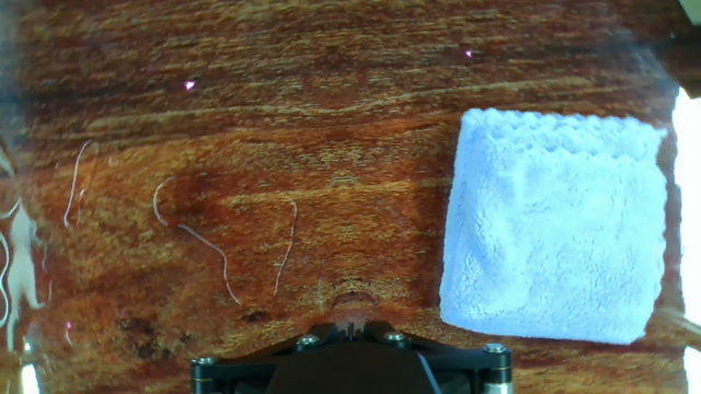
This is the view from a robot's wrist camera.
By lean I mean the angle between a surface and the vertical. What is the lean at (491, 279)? 81 degrees
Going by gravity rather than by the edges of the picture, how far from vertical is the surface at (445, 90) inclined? 90 degrees
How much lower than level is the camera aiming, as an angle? 88 degrees
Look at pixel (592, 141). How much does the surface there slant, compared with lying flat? 16 degrees
